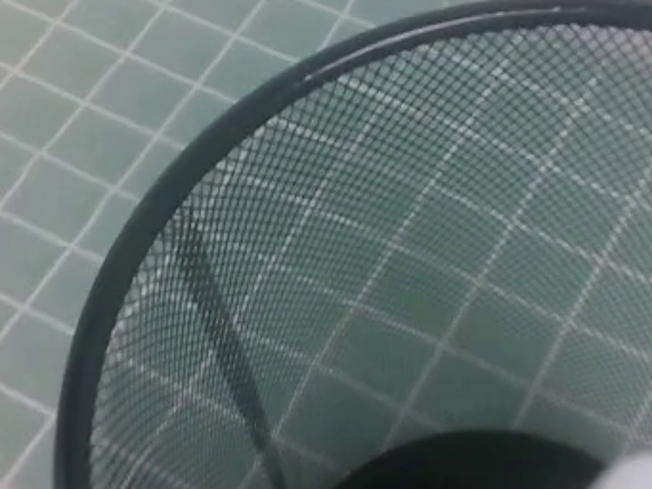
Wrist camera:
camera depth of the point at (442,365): 0.57 m
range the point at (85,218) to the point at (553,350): 0.26 m
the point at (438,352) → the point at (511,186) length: 0.11 m
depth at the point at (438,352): 0.57 m
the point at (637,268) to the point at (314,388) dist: 0.18 m
